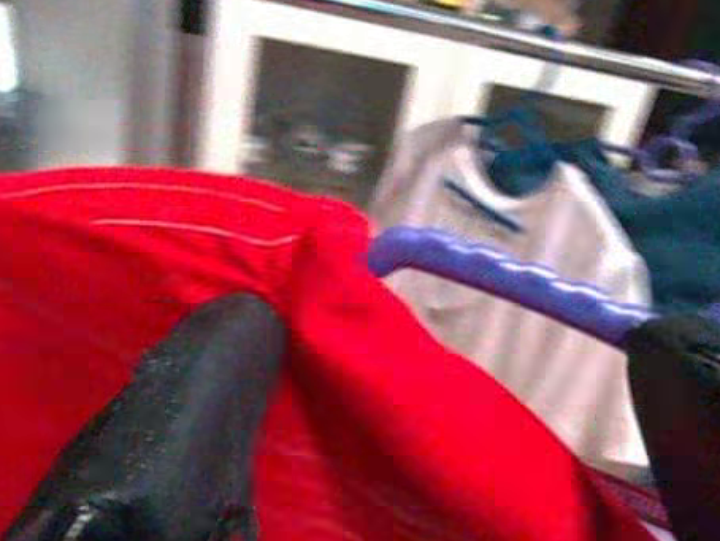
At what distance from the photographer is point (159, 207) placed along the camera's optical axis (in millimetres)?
110

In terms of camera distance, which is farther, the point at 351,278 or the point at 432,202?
the point at 432,202

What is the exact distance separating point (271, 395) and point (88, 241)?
0.042m

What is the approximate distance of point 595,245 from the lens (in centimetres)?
49.7

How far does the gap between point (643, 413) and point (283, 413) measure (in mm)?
54

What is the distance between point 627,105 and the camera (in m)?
1.036

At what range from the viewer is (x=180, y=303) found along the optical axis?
107 mm

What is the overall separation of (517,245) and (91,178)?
0.477 meters

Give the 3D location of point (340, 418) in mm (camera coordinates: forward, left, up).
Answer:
(99, 3, -23)

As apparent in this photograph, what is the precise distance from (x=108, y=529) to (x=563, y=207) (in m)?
0.506

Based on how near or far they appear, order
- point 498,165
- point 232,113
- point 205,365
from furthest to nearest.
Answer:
point 232,113
point 498,165
point 205,365

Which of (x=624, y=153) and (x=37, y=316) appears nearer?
(x=37, y=316)

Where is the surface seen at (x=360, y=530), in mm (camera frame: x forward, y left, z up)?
(104, 0, -42)

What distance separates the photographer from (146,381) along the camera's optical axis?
2.81 inches

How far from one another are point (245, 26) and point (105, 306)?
0.825 m

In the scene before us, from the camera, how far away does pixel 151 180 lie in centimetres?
11.4

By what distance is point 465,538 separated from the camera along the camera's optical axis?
0.308ft

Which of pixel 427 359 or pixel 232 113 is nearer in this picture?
pixel 427 359

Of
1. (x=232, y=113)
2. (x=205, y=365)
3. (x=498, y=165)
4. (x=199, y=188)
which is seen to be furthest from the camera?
(x=232, y=113)

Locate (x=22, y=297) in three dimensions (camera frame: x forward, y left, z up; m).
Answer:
(0.115, 0.059, -0.005)

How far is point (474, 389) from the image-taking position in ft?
0.324

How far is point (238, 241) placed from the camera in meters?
0.106

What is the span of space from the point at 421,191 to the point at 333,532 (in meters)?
0.523
